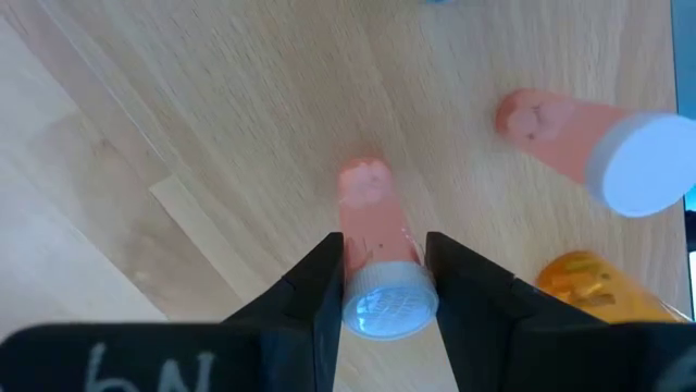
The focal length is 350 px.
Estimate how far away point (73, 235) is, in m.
0.19
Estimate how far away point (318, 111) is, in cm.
13.2
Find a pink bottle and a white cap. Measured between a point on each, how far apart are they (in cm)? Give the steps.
Pink bottle: at (622, 150), depth ≈ 8.4 cm
White cap: at (642, 162), depth ≈ 8.4 cm
Offset across the image ≈ 0.5 cm
Depth offset = 8.4 - 8.4 = 0.0 cm
Straight-line distance = √(offset across the image² + depth offset²) = √(0.5² + 0.0²) = 0.5 cm
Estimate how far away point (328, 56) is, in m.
0.12
